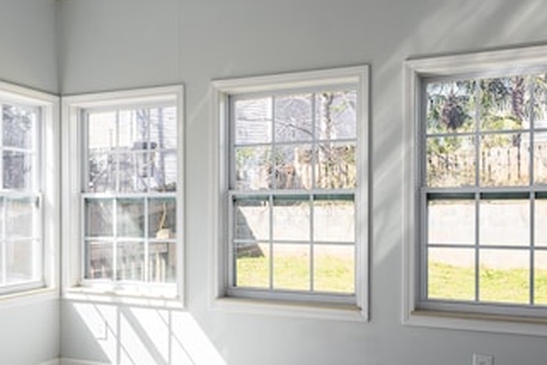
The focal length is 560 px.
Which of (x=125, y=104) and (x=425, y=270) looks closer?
(x=425, y=270)

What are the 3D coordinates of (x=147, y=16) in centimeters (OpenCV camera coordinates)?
(-90, -118, 415)

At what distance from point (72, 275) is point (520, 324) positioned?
10.5 ft

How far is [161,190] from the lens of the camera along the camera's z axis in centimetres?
413

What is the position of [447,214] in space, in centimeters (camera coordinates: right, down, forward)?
(105, 19, 332)

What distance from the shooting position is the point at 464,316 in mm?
3151

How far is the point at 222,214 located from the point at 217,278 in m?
0.45

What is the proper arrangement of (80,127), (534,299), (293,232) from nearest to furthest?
1. (534,299)
2. (293,232)
3. (80,127)

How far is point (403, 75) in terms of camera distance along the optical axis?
3362 mm

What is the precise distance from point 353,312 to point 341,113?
1.28m

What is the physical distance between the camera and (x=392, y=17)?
3.42 meters

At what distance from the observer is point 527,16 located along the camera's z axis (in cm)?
311

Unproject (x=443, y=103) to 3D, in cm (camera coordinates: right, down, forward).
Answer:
(103, -47, 338)

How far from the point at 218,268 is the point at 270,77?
1.33 meters

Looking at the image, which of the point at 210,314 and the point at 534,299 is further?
the point at 210,314

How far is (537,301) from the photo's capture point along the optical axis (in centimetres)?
310

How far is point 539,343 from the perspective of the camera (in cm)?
298

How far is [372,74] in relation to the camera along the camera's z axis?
3.45 metres

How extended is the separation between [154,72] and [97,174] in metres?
0.94

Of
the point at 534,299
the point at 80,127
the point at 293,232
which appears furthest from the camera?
the point at 80,127

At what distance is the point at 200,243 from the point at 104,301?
3.08ft

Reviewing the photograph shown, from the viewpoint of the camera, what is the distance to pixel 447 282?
10.9ft

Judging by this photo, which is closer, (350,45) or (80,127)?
(350,45)
